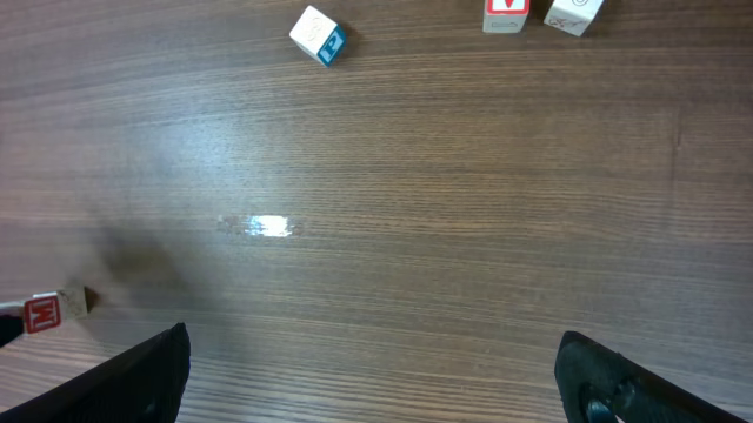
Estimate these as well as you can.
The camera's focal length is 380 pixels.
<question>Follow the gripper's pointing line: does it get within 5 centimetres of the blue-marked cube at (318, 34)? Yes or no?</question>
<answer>no</answer>
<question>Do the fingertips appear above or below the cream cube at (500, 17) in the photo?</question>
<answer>below</answer>
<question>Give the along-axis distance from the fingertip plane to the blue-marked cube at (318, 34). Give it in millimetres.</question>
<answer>270 millimetres</answer>
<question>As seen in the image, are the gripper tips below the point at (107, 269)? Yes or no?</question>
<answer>yes</answer>
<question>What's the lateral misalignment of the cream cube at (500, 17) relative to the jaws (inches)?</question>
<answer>3.8 inches to the right</answer>
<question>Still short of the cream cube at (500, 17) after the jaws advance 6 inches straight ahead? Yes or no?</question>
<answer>yes</answer>
